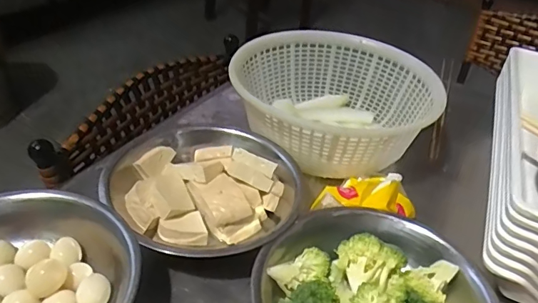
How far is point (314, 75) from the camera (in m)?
0.529
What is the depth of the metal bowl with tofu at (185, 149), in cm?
46.6
